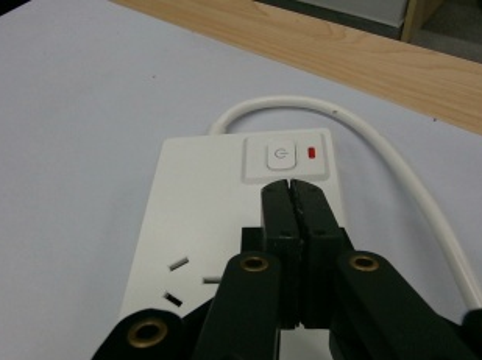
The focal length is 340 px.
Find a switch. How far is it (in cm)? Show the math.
Pixel: (281, 159)
Edge pixels: (267, 155), (295, 155)
Size in pixels = 295 - 267 = 28 px
True size: about 1.3 cm
Distance from the camera = focal length * true size / size in pixels = 340 * 1.3 / 28 = 15.8 cm
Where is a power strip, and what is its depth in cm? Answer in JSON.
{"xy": [216, 169], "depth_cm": 15.7}
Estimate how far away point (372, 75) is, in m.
0.255
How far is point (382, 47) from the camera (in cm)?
27.5
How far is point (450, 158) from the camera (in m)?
0.177
